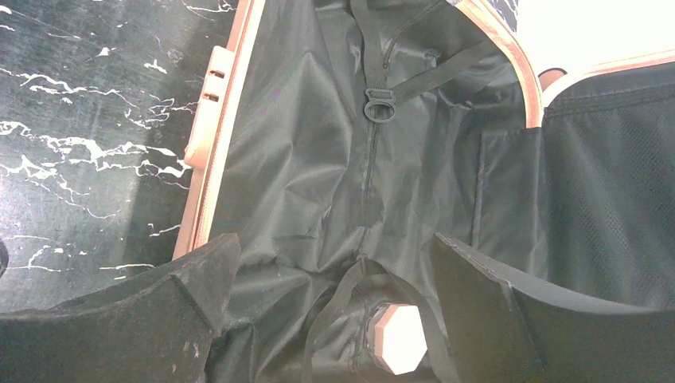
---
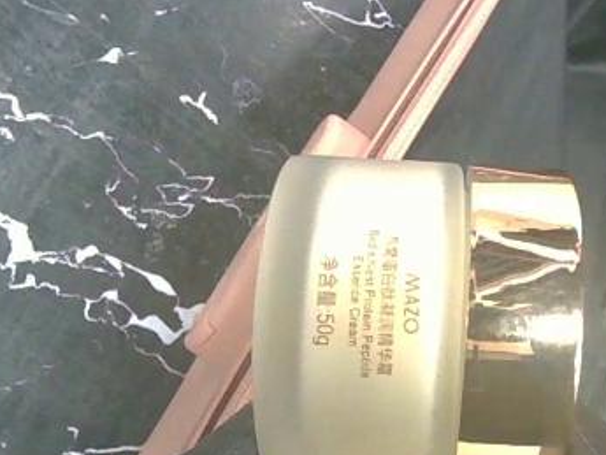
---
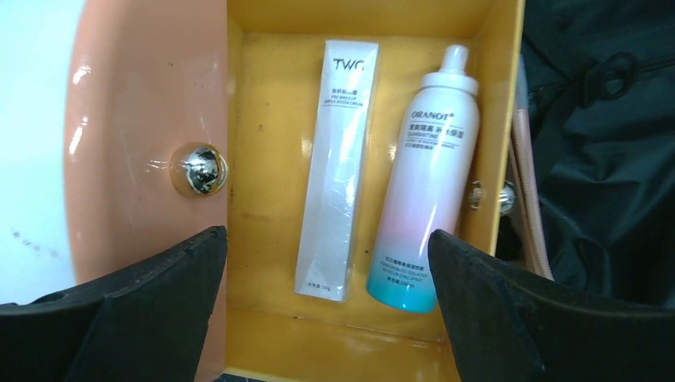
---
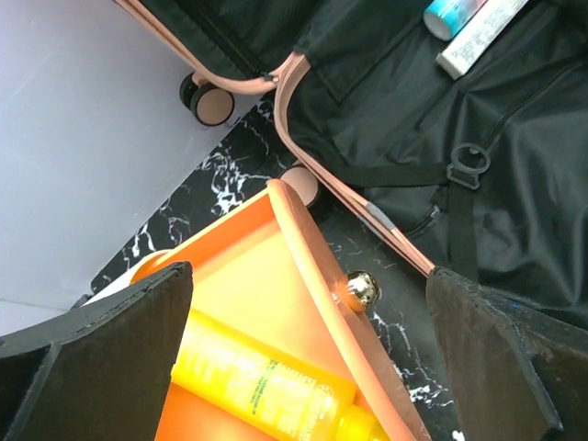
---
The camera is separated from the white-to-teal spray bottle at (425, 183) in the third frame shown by 19 cm.
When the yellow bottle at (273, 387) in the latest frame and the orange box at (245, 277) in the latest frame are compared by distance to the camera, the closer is the yellow bottle.
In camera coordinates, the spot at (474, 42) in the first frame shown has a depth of 42 cm.
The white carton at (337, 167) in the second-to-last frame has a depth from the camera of 21 cm.
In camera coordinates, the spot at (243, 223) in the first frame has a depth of 24 cm.
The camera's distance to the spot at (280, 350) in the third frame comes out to 20 cm.
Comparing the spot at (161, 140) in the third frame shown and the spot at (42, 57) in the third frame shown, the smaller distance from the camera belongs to the spot at (42, 57) in the third frame shown.
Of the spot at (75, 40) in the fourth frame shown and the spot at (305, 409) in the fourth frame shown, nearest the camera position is the spot at (305, 409) in the fourth frame shown.
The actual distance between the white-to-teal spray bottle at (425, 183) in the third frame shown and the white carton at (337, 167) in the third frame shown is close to 5 cm.
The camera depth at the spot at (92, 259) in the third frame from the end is 28 cm.
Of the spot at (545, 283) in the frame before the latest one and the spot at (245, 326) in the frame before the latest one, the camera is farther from the spot at (245, 326) in the frame before the latest one.
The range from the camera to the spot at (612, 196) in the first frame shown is 41 cm.
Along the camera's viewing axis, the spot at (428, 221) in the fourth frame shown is 40 cm out.
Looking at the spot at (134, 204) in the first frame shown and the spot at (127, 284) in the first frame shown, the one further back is the spot at (134, 204) in the first frame shown.
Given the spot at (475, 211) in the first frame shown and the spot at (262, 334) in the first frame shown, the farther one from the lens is the spot at (475, 211) in the first frame shown.
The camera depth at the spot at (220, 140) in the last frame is 60 cm.
